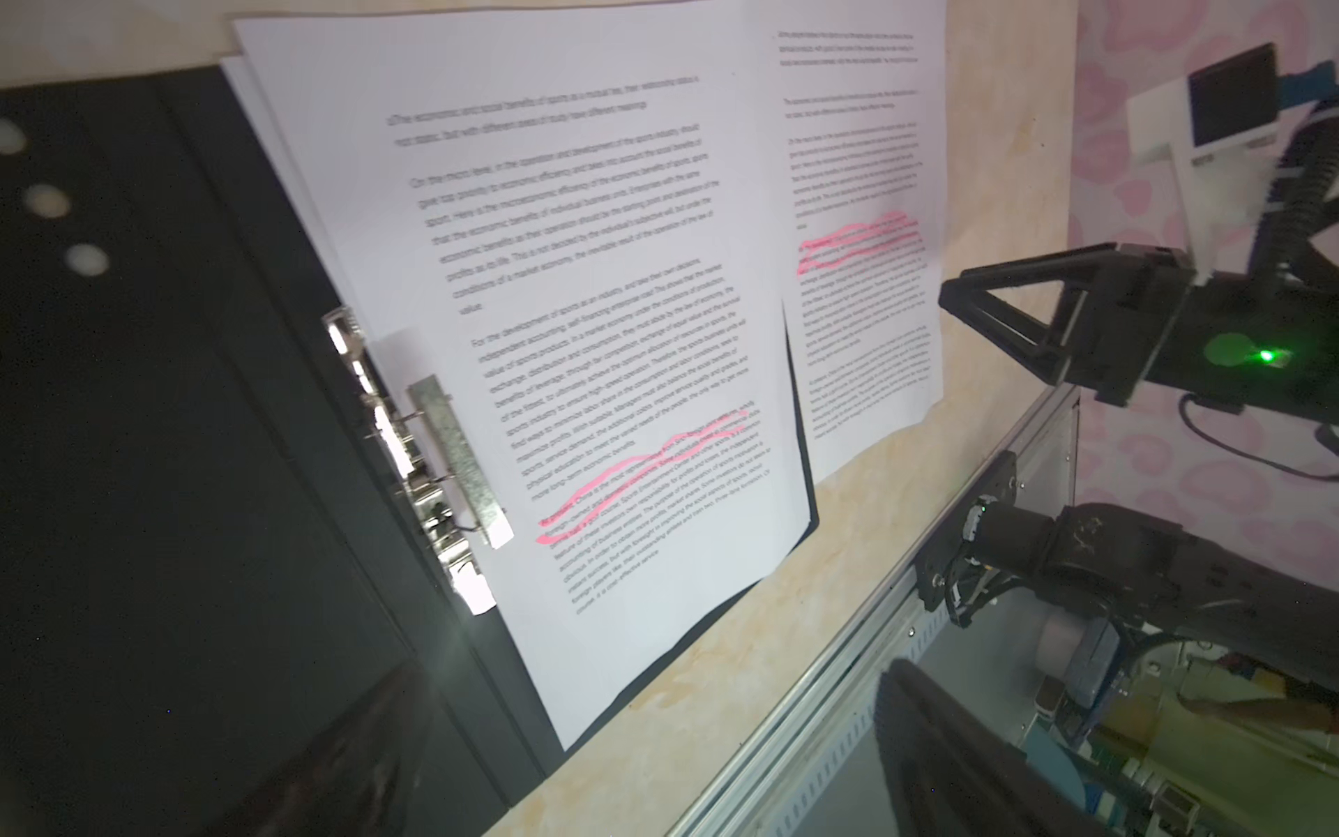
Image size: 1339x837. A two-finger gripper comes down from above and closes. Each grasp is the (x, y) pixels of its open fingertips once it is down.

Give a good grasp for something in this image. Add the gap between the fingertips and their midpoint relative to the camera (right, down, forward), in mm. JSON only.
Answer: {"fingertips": [[414, 479], [492, 436]], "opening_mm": 33, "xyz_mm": [-81, 15, 191]}

